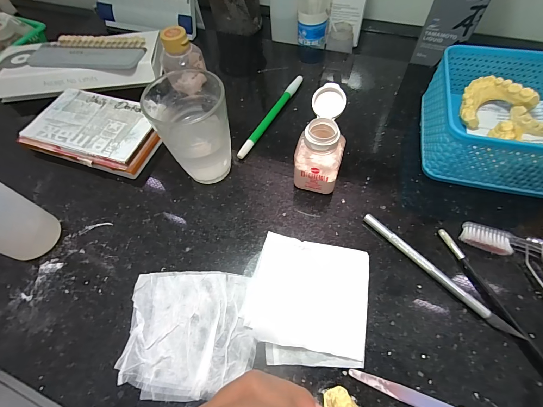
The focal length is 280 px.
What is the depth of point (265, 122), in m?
0.326
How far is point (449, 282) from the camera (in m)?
0.226
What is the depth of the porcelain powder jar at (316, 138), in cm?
26.1
